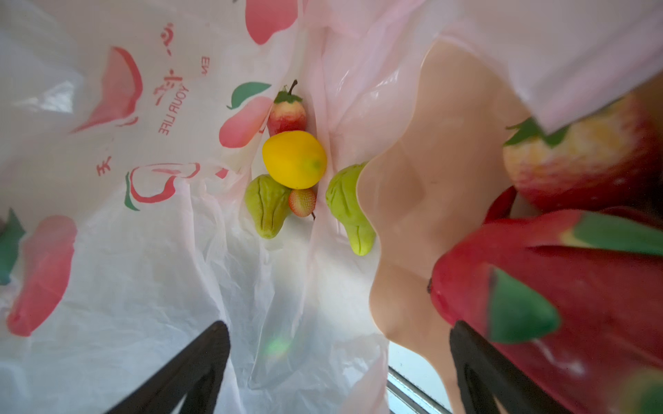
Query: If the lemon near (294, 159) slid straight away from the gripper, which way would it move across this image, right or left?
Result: left
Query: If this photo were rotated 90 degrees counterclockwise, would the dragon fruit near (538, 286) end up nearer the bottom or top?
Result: top
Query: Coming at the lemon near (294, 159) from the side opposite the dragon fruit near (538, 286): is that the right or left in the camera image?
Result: left
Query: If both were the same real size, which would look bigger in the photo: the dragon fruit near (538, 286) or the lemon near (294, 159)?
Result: the dragon fruit
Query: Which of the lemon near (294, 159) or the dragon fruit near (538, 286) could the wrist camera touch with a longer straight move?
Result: the lemon
